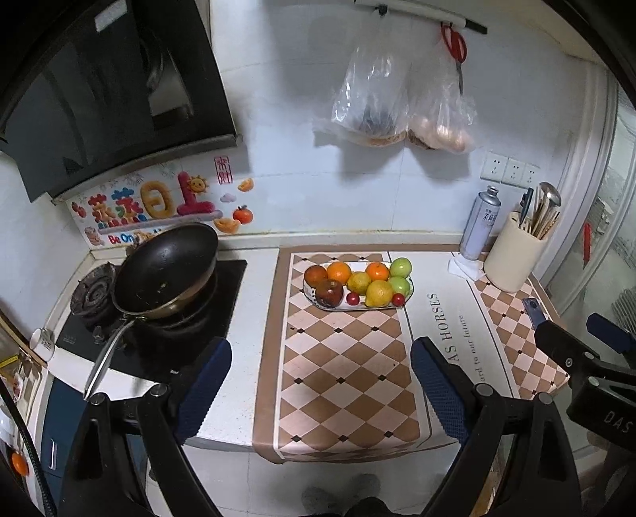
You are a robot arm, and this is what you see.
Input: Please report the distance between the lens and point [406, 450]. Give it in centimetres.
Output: about 38.5 centimetres
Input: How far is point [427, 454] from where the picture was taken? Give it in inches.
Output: about 33.7 inches
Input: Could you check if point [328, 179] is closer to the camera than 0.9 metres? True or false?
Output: true
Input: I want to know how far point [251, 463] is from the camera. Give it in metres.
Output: about 0.860 metres
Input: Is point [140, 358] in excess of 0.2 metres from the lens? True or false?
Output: true
